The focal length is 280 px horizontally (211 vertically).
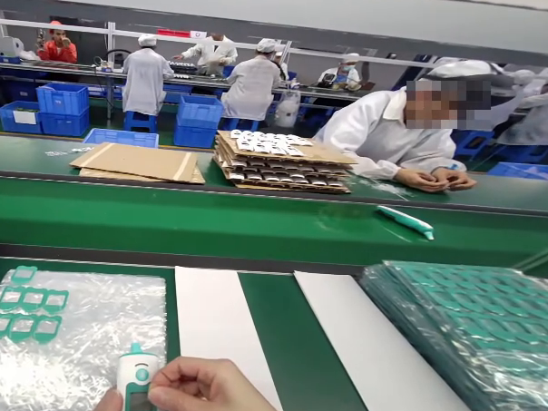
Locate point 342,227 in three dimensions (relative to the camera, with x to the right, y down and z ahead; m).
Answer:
(0.267, 0.127, 1.449)

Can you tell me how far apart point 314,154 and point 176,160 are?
0.409 metres

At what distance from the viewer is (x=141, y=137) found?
62.79 inches

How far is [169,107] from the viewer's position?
326.9 centimetres

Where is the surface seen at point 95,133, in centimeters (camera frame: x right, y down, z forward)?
(-104.0, -60.6, 150.9)

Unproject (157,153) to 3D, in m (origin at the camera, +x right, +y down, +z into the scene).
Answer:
(-0.378, -0.243, 0.923)

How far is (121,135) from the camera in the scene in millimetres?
1550

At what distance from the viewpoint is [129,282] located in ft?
1.251

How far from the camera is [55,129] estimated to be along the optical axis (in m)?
2.503

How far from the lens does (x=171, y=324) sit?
37.0 centimetres

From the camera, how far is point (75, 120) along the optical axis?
2.564 meters

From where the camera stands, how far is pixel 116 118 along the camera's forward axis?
11.151 ft

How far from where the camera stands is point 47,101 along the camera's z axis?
214.6 cm
